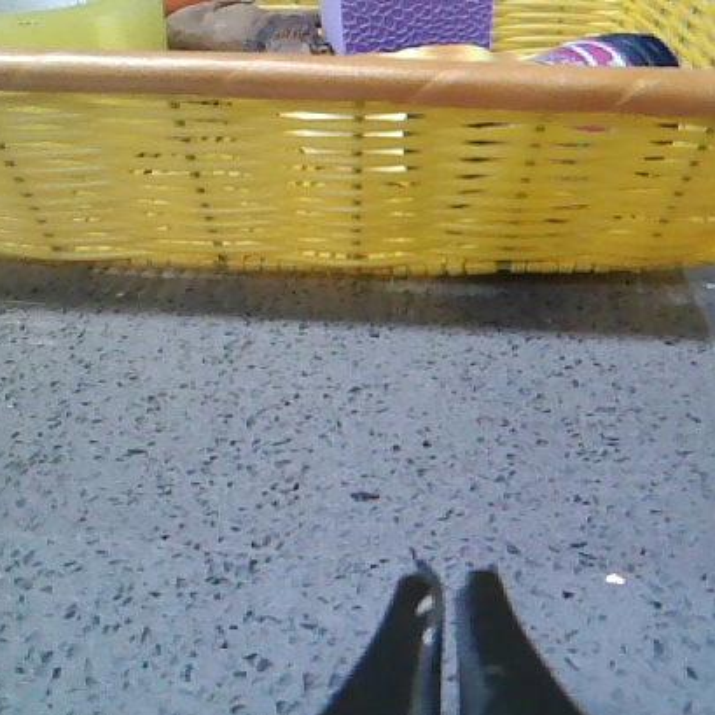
Query: Give the horizontal offset in the image from the fingertips to the purple block seen at (357, 25). Answer in centimetres.
Result: 2.9 to the left
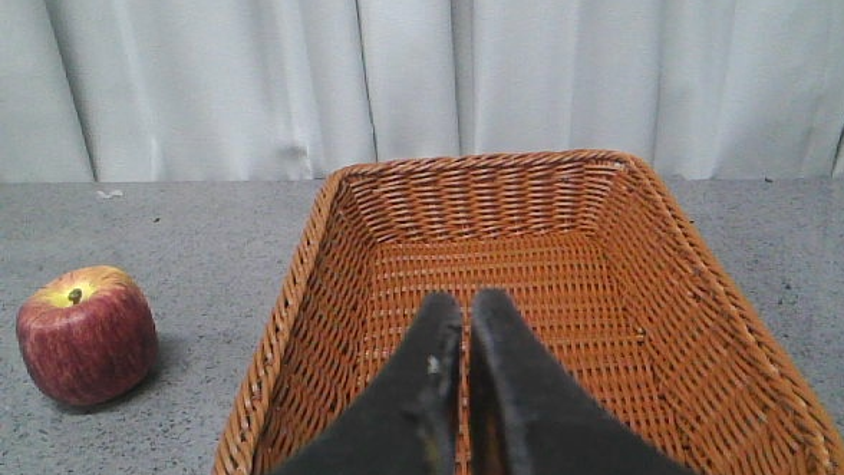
Query: Give the horizontal offset in the image from the fingertips to the brown wicker basket seen at (582, 233). Answer in centimetres.
Result: 9.9 to the right
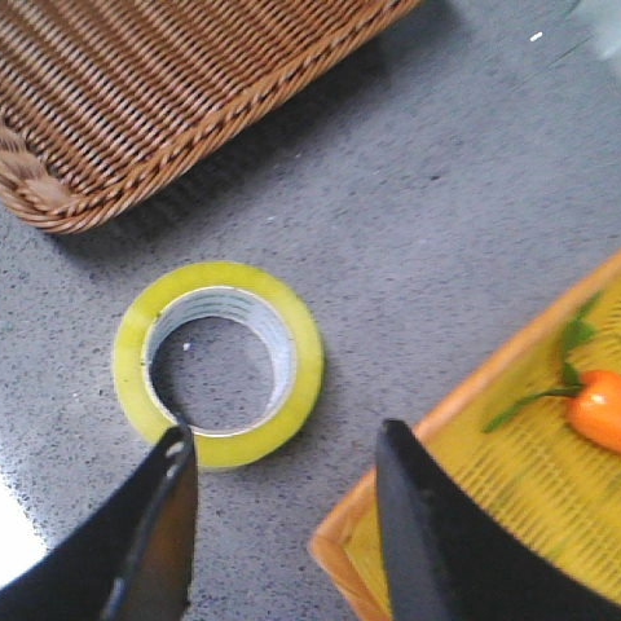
Query: Give the horizontal offset in the image from the fingertips to the yellow basket seen at (593, 510). Answer in centimetres.
Result: 18.8 to the right
